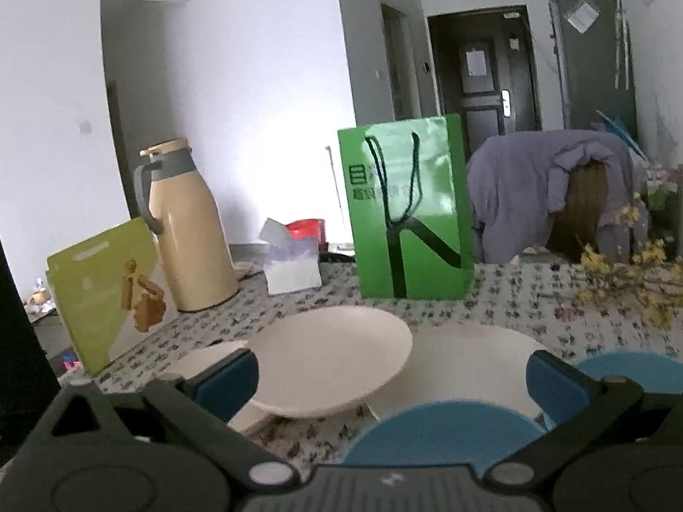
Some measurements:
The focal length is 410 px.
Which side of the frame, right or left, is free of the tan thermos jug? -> Right
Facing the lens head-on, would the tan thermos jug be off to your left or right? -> Right
